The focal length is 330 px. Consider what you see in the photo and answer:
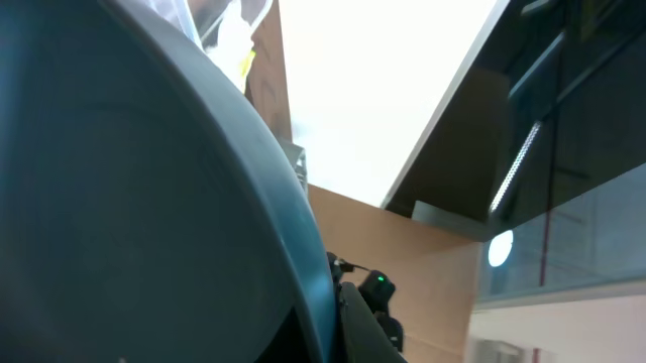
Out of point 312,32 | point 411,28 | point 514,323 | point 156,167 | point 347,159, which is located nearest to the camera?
point 156,167

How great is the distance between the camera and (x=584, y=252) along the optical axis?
5.730 feet

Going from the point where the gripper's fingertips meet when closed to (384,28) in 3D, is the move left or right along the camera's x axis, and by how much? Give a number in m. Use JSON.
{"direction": "right", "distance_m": 0.107}

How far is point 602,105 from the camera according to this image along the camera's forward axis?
1448 millimetres

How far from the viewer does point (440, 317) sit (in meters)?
1.158

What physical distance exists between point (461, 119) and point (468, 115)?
3.4 centimetres

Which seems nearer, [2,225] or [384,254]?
[2,225]

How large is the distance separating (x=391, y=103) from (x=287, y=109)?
296 millimetres

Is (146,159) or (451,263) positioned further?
(451,263)

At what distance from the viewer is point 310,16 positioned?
2.033ft

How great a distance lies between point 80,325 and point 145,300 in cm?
3.9

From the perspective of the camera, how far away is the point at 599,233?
65.41 inches

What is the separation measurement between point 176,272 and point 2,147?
7.8cm

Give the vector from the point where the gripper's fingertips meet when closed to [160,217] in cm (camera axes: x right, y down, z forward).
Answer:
(-5.8, -2.1, 2.3)

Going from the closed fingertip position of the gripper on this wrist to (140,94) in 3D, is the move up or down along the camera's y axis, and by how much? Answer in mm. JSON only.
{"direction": "up", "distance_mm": 60}

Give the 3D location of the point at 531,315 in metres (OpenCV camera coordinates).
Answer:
(1.305, 0.846, 2.055)

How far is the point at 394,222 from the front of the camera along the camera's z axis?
1.289 m

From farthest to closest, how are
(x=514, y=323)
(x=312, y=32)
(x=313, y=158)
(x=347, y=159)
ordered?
(x=514, y=323) → (x=313, y=158) → (x=347, y=159) → (x=312, y=32)

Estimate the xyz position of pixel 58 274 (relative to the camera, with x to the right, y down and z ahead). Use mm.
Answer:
(-115, 40, 140)

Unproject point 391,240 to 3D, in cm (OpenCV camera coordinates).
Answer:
(25.1, 22.5, 125.6)

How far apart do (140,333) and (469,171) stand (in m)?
1.748

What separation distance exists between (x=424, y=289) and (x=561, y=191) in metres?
1.119

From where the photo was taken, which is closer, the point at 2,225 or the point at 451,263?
the point at 2,225

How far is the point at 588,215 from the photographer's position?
171.8 centimetres

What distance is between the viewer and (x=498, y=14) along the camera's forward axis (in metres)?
0.503

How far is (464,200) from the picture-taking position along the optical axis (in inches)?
71.90

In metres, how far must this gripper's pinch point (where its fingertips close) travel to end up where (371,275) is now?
0.673
